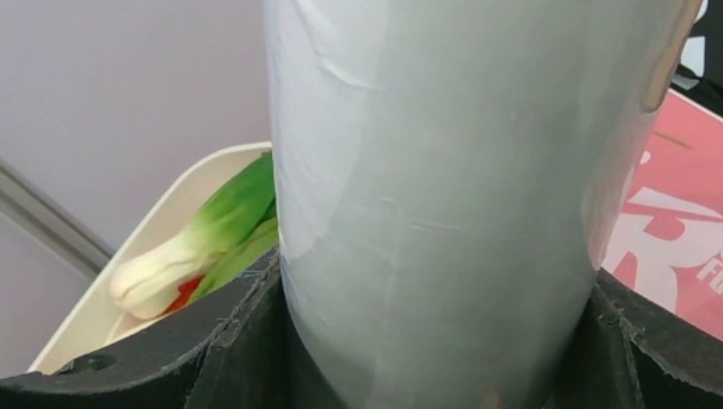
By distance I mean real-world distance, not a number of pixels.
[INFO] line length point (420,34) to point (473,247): 0.030 m
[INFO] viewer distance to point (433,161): 0.072 m
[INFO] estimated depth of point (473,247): 0.079 m
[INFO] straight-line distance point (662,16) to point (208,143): 0.685 m
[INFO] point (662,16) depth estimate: 0.063 m
